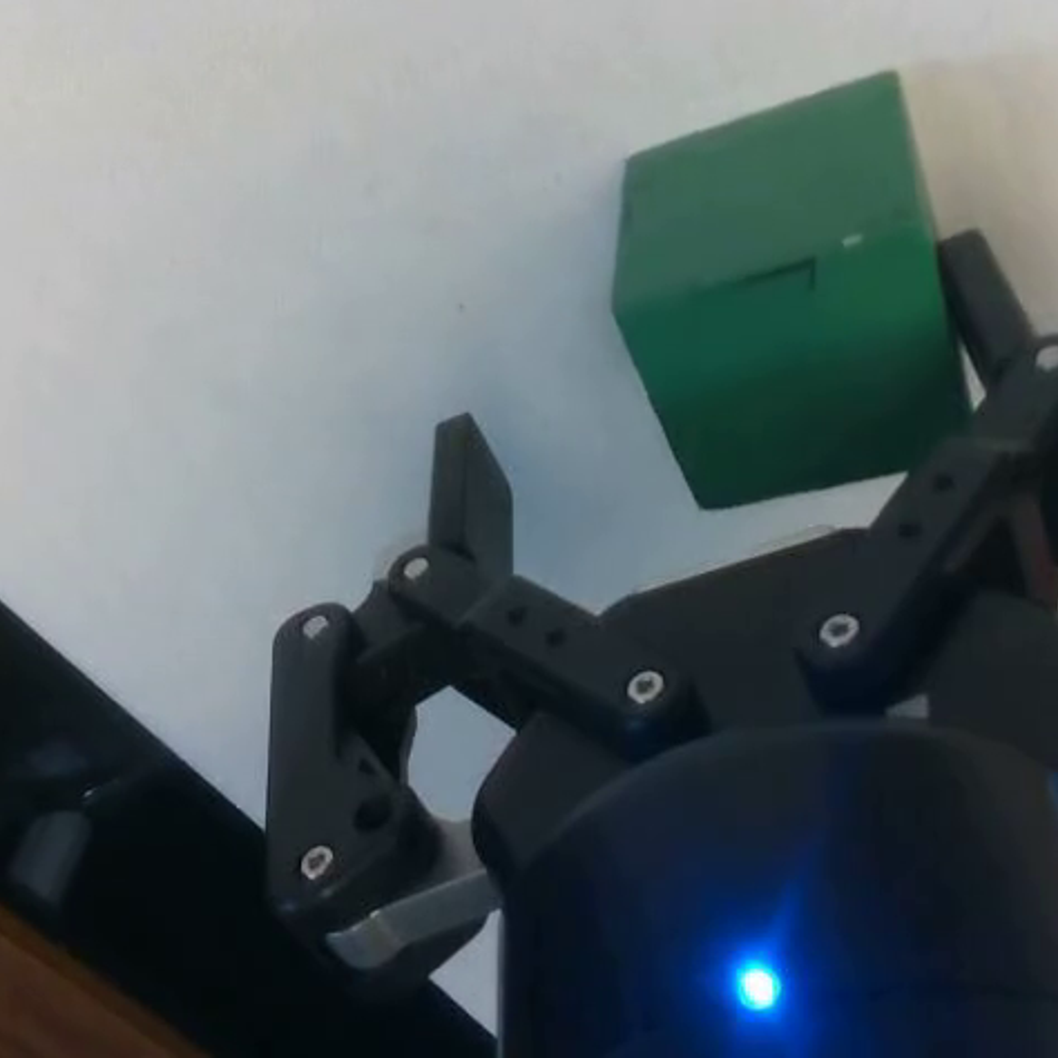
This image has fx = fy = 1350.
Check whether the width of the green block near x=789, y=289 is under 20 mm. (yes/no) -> no
